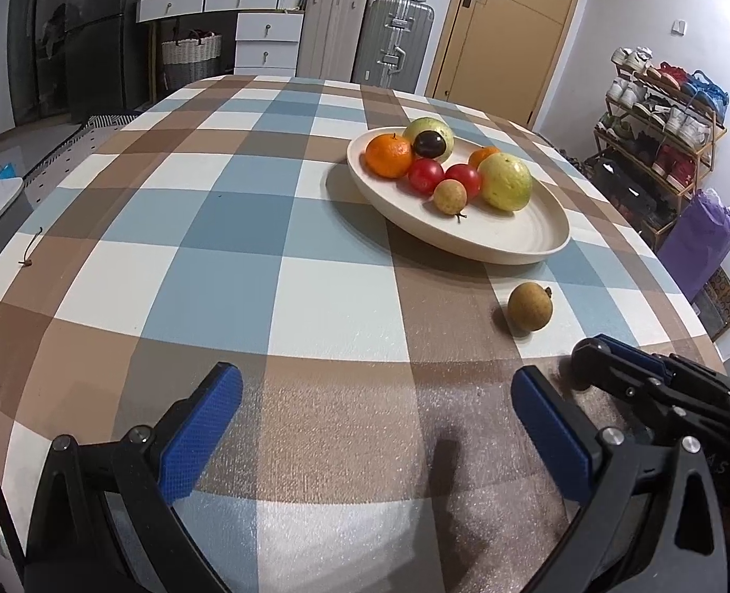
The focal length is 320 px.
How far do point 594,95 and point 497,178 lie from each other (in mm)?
2325

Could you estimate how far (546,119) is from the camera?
6.782 ft

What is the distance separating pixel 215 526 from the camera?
86 millimetres

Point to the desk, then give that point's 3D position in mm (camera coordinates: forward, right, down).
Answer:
(217, 278), at (163, -80, -8)

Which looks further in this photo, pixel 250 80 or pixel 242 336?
pixel 250 80

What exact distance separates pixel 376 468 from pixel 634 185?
1246mm

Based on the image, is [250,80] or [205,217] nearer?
[205,217]

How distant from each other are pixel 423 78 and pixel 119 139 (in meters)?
2.229

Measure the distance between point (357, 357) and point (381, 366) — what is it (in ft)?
0.038

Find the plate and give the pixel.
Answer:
(496, 247)

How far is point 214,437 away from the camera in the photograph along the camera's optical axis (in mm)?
89

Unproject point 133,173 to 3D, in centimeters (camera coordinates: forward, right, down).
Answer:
(21.5, -20.5, -10.3)

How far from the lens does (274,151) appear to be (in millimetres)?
272

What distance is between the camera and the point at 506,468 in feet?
0.396

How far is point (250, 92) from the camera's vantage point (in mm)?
402

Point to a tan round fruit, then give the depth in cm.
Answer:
[529, 307], 16.2 cm

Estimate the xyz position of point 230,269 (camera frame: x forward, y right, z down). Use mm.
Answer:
(169, -74, -14)

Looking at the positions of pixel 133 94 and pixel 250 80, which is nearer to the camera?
pixel 250 80

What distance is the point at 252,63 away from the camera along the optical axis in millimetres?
1315

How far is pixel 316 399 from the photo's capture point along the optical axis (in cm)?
13.1
